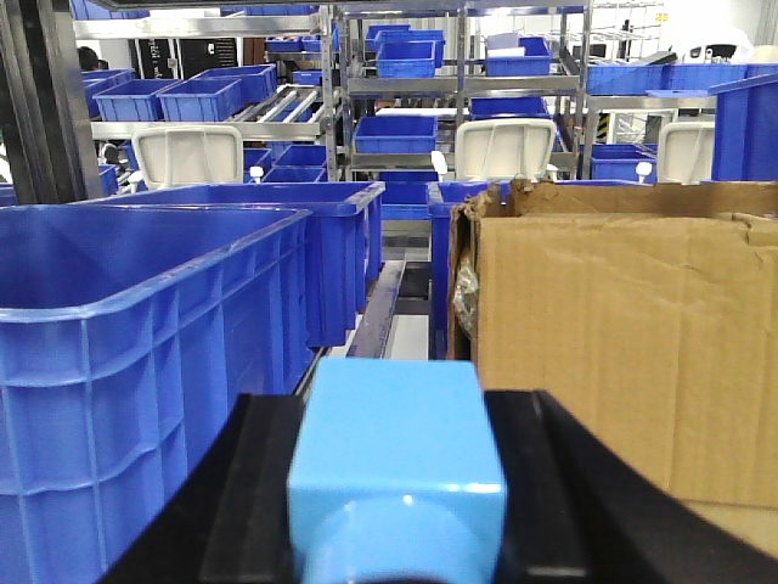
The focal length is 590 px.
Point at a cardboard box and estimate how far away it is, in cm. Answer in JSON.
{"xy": [625, 301], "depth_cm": 32.7}
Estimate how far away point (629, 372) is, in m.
0.334
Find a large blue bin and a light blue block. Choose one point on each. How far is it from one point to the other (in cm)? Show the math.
Large blue bin: at (344, 225), depth ~ 68.0 cm
Light blue block: at (398, 492), depth ~ 8.0 cm
Difference across the image ~ 9.9 cm
Depth difference = 68.0 - 8.0 = 60.0 cm
Distance = sqrt(difference across the image**2 + depth difference**2) = sqrt(9.9**2 + 60.0**2) = 60.8 cm
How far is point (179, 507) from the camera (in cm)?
7.9
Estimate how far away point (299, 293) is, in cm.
62.7
